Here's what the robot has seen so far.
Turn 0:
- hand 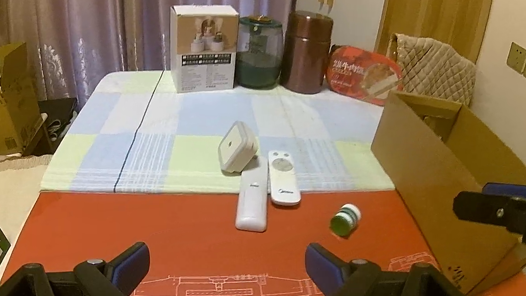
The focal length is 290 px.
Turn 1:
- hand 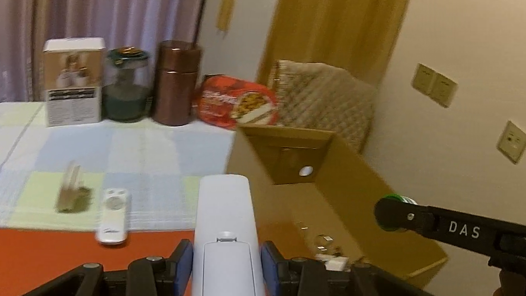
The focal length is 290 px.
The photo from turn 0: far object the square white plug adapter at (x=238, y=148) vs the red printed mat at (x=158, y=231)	square white plug adapter
